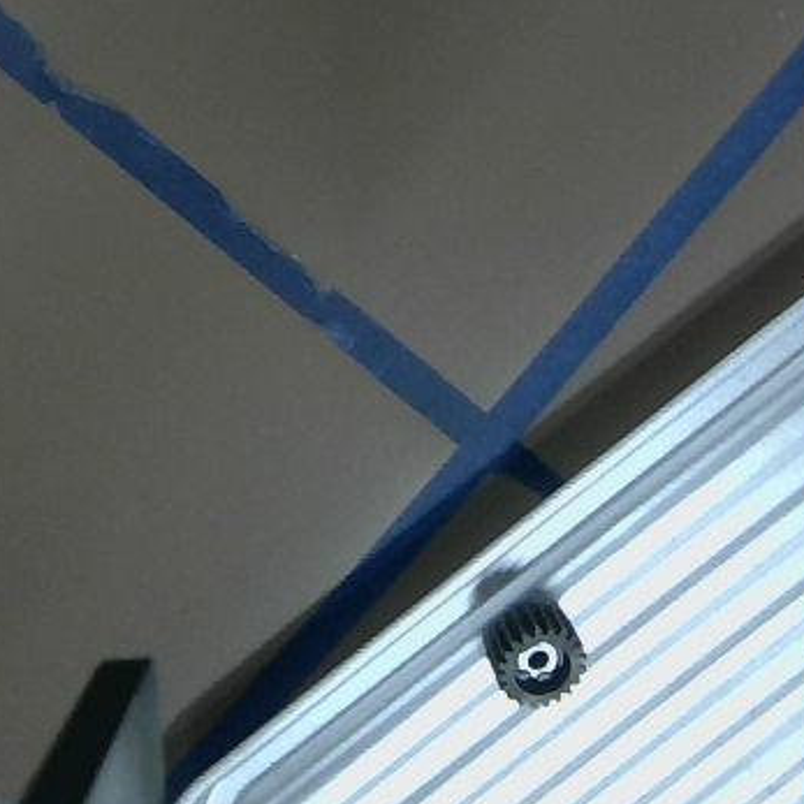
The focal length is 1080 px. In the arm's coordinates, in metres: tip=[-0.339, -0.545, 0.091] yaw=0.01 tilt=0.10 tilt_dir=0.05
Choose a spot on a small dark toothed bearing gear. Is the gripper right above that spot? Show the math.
Small dark toothed bearing gear: at (536, 649)
Spot straight below the gripper: (407, 492)
Offset right in the picture: about 0.028 m
Offset up in the picture: about -0.035 m
Picture right, in the arm's axes = (cos(yaw), sin(yaw)) = (cos(0.01), sin(0.01)) = (1.000, 0.010)
Picture up, in the arm's axes = (-sin(yaw), cos(yaw)) = (-0.010, 1.000)
Move = offset right * picture right + offset up * picture up = 0.028 * (1.000, 0.010) + (-0.035) * (-0.010, 1.000) = (0.028, -0.035) m
Target = tip + move = (-0.339, -0.545) + (0.028, -0.035) = (-0.311, -0.580) m
Length of the move = sqrt(0.028^2 + (-0.035)^2) = 0.045 m
Lined up (within 0.02 m)? 0.045 >= 0.02, so no
